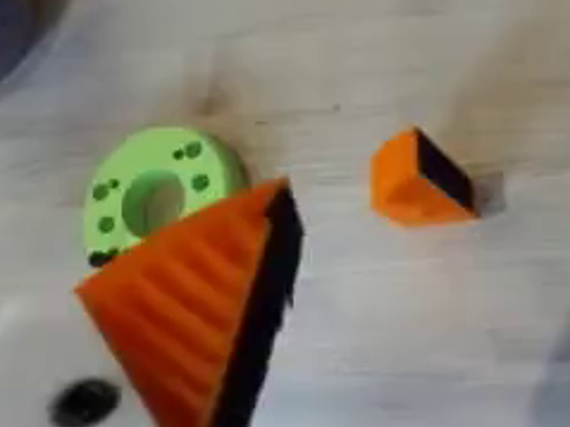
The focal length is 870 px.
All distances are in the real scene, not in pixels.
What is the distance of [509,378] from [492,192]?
92 millimetres

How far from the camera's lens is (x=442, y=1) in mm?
469

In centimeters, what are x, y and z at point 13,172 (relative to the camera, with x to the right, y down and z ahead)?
(-15.9, -2.5, 57.2)

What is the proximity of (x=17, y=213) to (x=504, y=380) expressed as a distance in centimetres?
31.1

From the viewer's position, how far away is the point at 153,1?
1.842 ft

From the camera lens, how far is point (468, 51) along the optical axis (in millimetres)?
454

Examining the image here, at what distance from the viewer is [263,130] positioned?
499mm

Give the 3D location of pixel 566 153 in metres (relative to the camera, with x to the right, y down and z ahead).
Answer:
(0.138, -0.029, 0.415)

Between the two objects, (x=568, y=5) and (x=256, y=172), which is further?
(x=256, y=172)

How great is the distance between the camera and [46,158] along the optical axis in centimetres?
56.4

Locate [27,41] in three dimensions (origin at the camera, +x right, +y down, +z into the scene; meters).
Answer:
(-0.157, -0.108, 0.590)

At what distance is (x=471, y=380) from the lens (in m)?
0.41

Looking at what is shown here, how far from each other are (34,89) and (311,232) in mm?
220

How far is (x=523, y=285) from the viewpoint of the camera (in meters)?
0.41

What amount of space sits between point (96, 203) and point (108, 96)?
0.259ft

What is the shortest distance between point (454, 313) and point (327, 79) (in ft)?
0.50

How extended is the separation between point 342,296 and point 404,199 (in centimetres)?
7.9

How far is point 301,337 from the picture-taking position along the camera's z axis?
0.46 metres

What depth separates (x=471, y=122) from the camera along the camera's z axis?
1.452 feet
